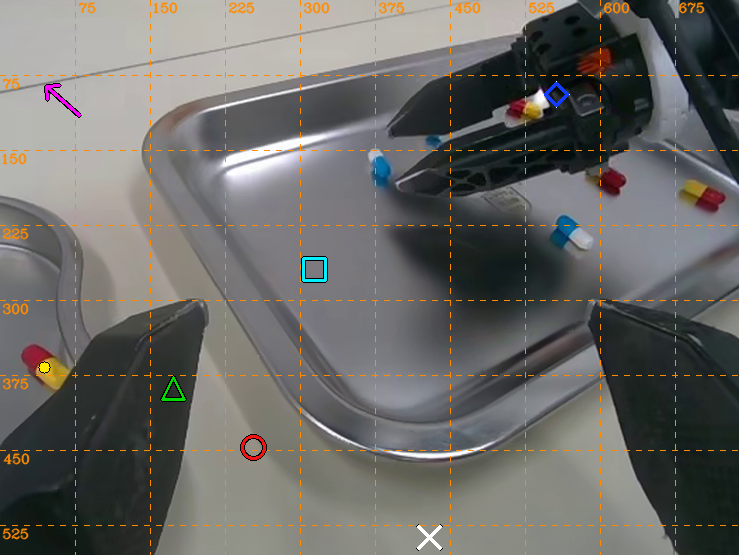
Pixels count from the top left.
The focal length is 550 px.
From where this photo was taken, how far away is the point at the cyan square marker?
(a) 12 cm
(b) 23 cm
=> b
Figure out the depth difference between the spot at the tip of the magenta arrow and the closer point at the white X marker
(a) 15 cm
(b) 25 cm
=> a
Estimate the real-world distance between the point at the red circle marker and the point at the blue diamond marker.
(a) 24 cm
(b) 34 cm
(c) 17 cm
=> c
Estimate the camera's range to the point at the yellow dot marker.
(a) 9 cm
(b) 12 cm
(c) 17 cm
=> c
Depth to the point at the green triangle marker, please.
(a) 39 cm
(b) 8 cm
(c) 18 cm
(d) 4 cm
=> b
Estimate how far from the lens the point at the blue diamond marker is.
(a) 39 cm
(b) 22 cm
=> b
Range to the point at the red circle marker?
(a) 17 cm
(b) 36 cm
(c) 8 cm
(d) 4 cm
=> a
